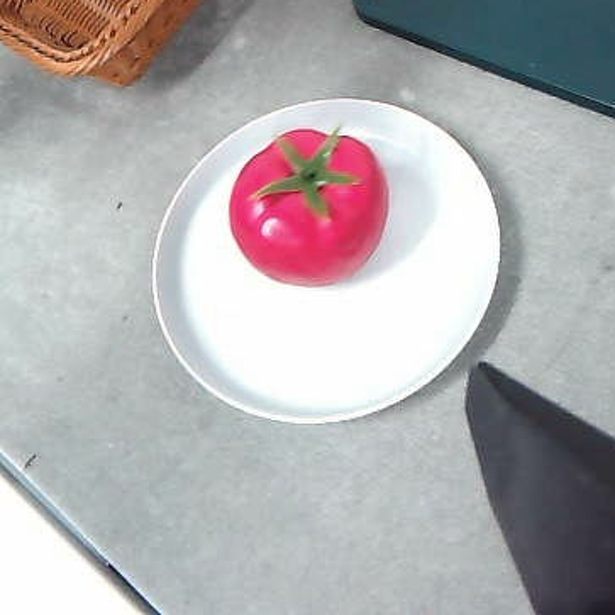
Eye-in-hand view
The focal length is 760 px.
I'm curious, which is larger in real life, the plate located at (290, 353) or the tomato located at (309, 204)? plate
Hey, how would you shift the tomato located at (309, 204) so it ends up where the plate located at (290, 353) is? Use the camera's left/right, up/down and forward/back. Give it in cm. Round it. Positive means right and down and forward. [-1, +8, +3]
